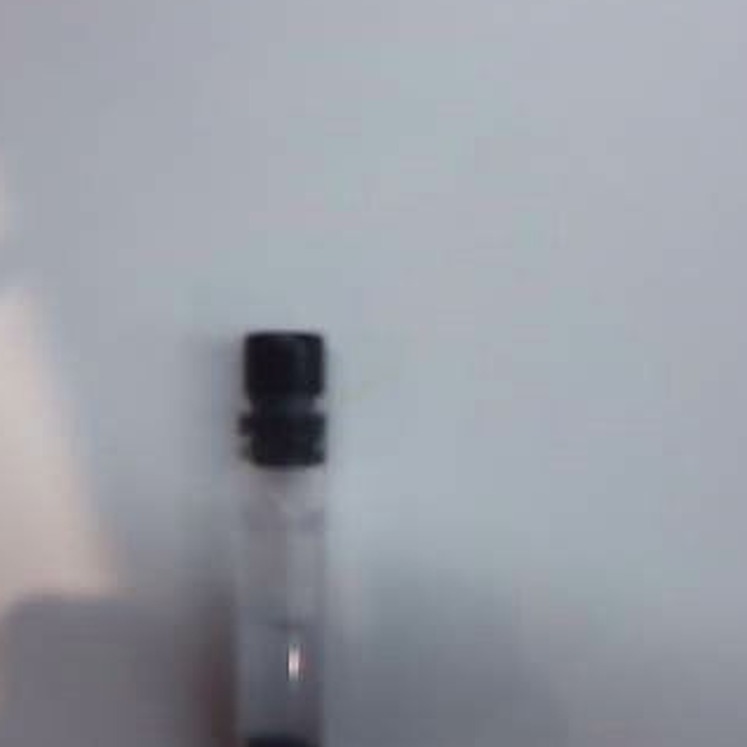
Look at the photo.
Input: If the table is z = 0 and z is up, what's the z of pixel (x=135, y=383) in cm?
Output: 0.0
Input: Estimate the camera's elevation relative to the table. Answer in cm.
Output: 9.6
